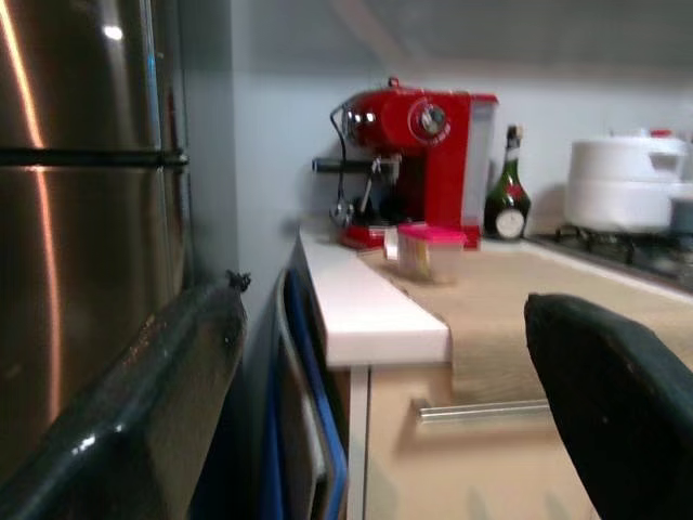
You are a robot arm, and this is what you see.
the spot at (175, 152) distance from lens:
35.8 centimeters
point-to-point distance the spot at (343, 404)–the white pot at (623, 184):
68.5 centimeters
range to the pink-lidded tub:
54.3 centimeters
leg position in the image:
Not found
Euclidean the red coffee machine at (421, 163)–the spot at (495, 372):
44.2 centimeters
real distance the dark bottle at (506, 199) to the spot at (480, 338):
55.8 centimeters
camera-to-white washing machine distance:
No white washing machine in view
